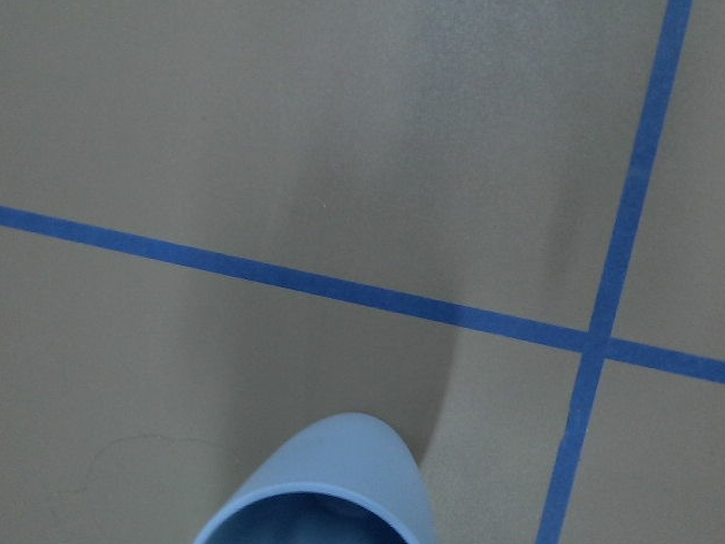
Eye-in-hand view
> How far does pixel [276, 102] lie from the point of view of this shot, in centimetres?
25 centimetres.
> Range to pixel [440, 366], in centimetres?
25 centimetres.
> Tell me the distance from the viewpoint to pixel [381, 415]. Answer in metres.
0.26 metres.
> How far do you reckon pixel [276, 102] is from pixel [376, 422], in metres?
0.16 metres.
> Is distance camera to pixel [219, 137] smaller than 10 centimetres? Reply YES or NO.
NO.
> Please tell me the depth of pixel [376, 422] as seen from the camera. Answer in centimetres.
24 centimetres.
